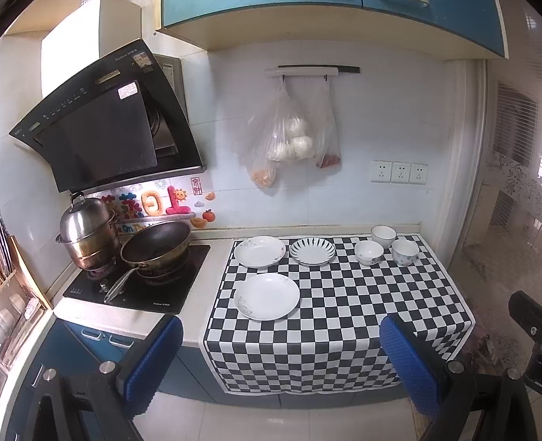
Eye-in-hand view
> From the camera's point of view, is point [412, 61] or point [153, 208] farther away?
Point [153, 208].
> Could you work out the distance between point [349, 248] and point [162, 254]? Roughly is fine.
843 mm.
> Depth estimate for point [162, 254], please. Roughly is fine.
977 mm.
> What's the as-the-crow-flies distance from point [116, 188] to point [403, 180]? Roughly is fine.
1448 mm.
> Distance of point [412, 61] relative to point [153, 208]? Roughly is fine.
1408 mm.
